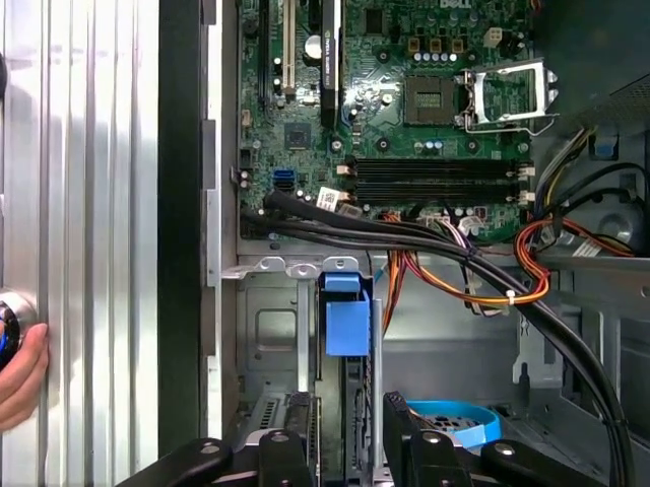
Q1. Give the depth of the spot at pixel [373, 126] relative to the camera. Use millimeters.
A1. Around 334 millimeters.

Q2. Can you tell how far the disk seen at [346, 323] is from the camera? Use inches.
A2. Around 7.6 inches.

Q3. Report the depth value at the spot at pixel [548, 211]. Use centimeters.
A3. Around 32.1 centimeters.

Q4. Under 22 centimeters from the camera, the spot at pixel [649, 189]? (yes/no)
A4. No.

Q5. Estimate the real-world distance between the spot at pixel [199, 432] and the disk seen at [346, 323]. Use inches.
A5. Around 3.2 inches.

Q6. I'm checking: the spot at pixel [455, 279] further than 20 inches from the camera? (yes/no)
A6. No.

